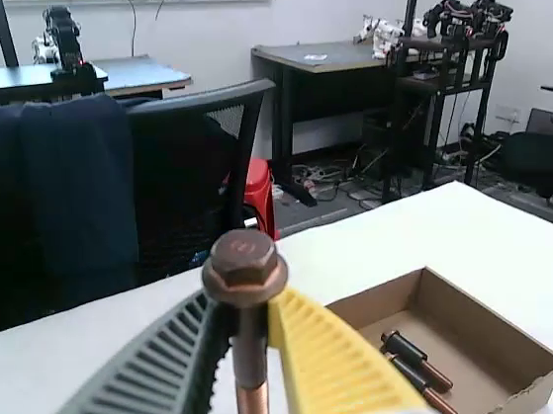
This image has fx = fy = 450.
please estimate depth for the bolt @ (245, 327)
11.7 centimetres
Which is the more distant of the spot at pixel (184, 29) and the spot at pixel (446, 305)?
The spot at pixel (184, 29)
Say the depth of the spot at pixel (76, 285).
56.2 centimetres
